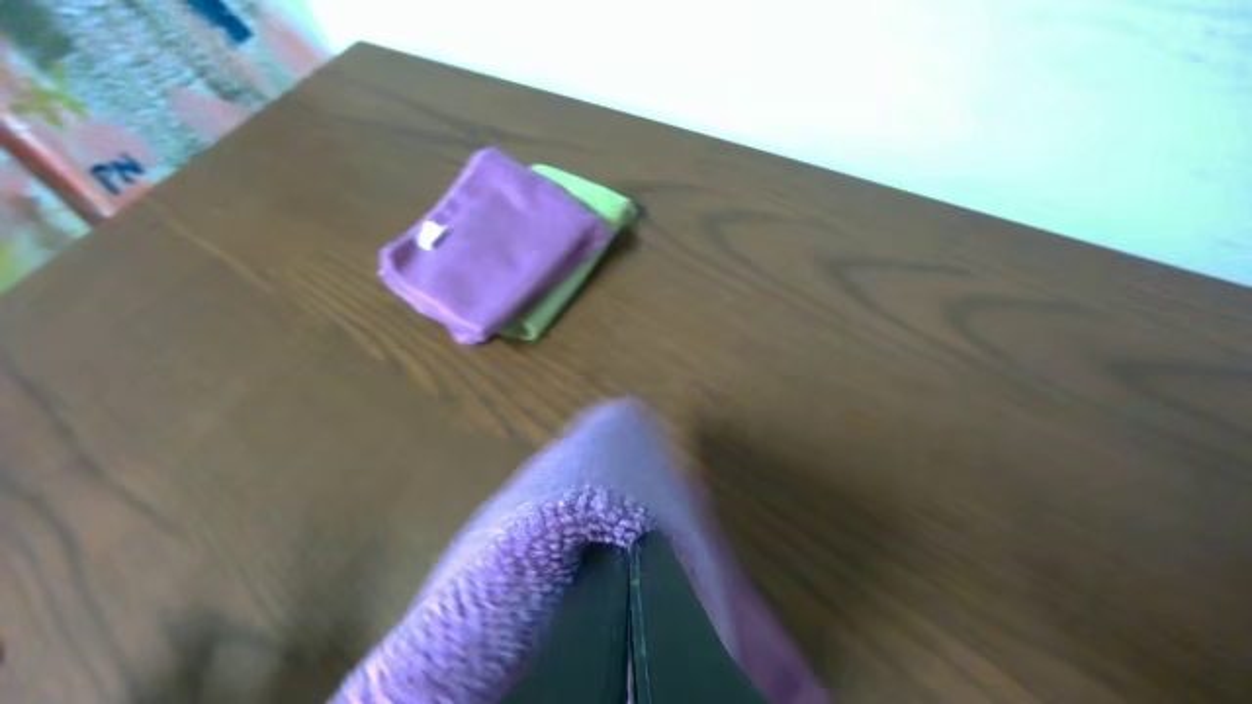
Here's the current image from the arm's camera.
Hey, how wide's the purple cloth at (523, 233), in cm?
15 cm
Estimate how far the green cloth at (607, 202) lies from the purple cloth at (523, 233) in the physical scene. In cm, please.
8 cm
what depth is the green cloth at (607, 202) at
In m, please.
0.53 m
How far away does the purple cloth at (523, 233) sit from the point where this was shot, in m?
0.50 m
